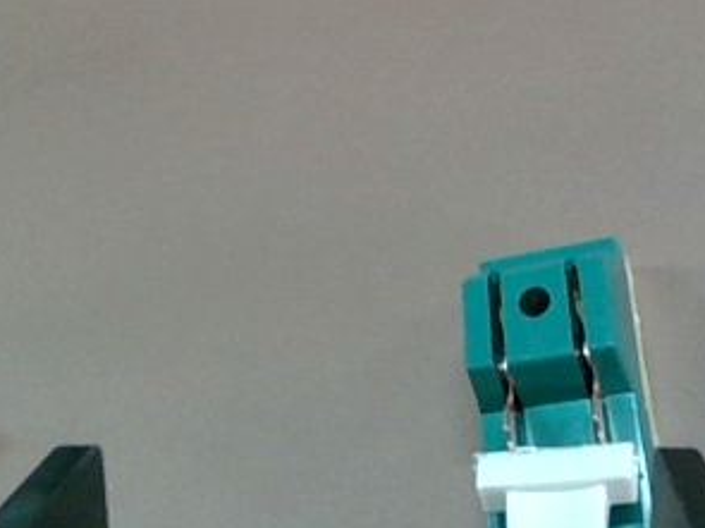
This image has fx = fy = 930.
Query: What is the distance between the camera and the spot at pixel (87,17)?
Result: 47.3 centimeters.
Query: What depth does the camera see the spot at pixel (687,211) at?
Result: 29.0 centimeters.
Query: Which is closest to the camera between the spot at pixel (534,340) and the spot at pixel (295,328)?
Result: The spot at pixel (534,340).
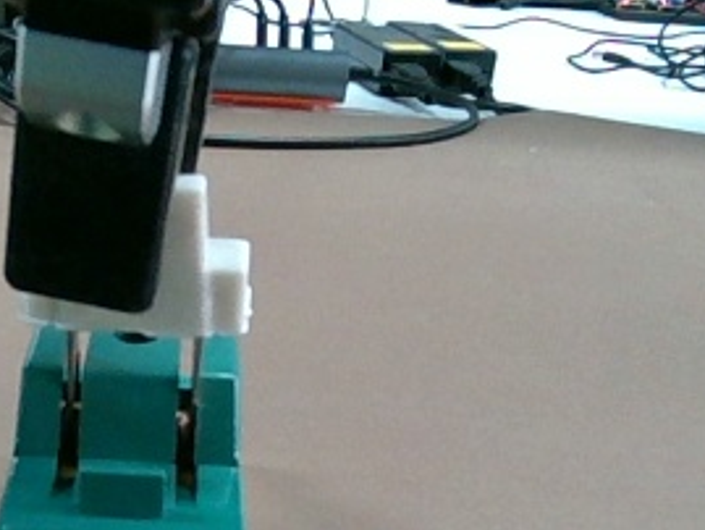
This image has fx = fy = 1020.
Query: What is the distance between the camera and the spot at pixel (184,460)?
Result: 18.7 centimeters.
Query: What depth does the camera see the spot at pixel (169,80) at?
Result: 14.1 centimeters.
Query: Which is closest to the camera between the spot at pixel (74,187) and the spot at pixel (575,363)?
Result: The spot at pixel (74,187).
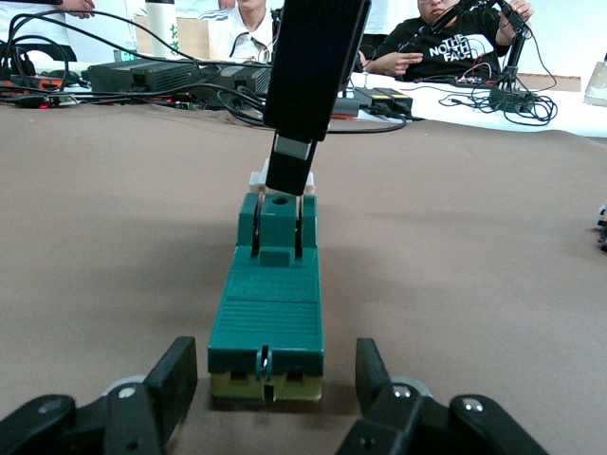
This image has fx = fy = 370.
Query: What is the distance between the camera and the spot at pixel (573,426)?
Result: 14.5 centimeters.
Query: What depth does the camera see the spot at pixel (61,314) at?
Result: 18.5 centimeters.
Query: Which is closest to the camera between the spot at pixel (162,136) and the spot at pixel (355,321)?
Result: The spot at pixel (355,321).
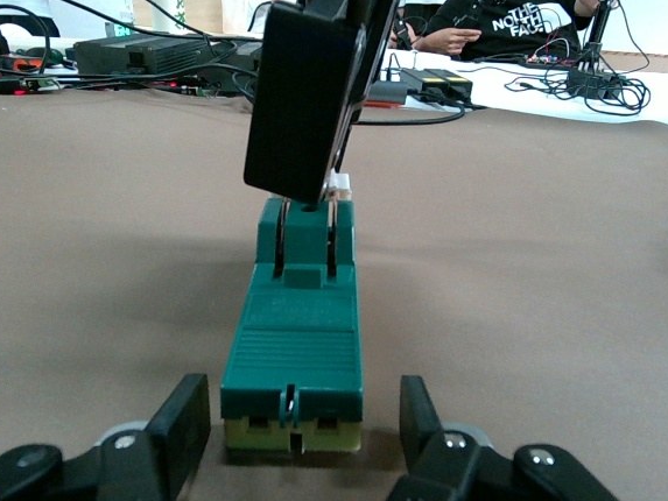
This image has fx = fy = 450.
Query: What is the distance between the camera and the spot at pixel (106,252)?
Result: 25.4 centimeters.
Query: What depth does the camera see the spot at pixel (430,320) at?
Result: 21.1 centimeters.
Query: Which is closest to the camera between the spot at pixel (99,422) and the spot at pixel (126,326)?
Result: The spot at pixel (99,422).
